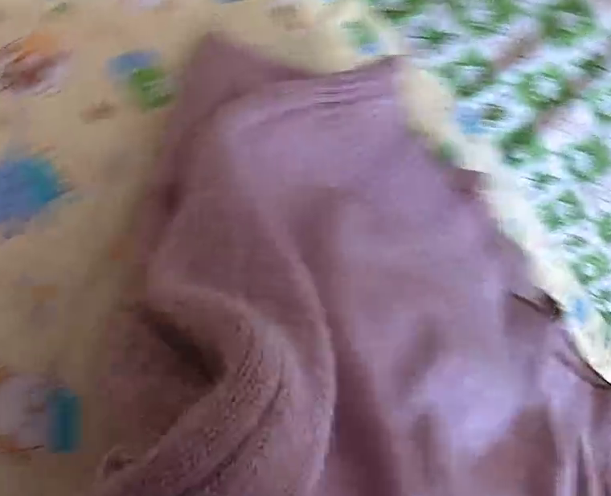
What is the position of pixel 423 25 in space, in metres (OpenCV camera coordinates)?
(0.101, -0.187, 0.376)

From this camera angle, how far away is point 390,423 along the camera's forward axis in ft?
0.635

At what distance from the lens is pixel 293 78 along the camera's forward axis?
10.26 inches

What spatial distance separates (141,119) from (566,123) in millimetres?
368

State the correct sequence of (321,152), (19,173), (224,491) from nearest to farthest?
(224,491) → (19,173) → (321,152)

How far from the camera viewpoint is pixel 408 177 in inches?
11.28

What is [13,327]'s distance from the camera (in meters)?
0.141

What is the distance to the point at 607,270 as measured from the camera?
1.597 ft

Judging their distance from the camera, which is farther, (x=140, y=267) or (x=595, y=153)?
(x=595, y=153)

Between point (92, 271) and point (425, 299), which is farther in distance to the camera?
point (425, 299)

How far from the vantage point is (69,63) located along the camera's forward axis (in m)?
0.191

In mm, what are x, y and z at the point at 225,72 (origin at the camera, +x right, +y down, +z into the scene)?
(-37, -89, 236)

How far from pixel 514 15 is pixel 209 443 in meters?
0.399

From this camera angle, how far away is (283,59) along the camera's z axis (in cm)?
27.7

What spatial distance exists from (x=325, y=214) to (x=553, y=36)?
283 millimetres

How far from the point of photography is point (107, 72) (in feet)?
0.661

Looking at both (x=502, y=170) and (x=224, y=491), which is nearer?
(x=224, y=491)

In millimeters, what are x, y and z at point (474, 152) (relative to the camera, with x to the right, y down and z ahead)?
(139, -82, 386)

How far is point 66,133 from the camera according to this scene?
179 millimetres

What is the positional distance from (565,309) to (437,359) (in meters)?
0.286

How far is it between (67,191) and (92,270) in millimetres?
33

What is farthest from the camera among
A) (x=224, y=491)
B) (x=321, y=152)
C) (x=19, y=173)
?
(x=321, y=152)

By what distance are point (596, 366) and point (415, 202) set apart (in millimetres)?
340
